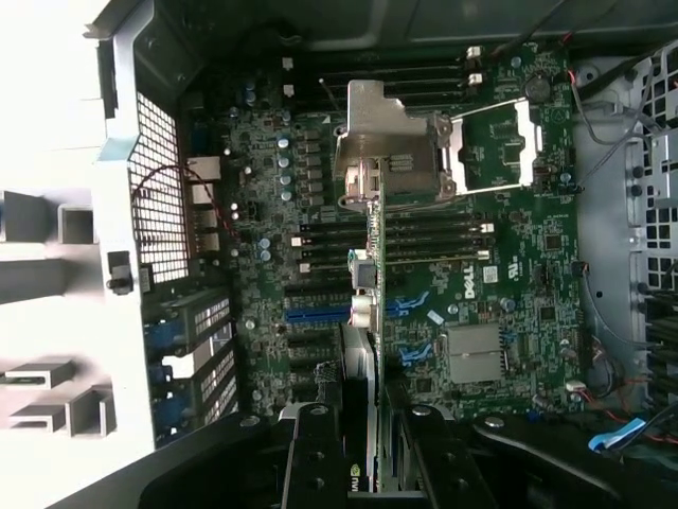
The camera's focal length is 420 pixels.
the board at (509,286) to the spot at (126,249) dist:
11.1 inches.
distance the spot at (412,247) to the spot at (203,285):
6.4 inches.
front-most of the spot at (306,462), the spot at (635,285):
The spot at (306,462).
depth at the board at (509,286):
13.4 inches.
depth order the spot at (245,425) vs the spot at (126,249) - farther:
The spot at (126,249).
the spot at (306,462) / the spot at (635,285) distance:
15.1 inches.
